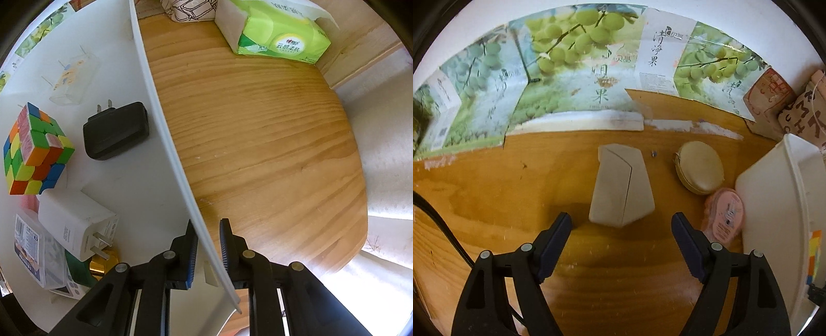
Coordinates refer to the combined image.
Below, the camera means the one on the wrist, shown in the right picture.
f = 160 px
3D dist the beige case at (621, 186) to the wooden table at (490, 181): 13cm
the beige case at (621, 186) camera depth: 11cm
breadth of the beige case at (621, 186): 4cm
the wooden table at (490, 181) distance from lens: 12cm
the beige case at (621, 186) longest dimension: 6cm
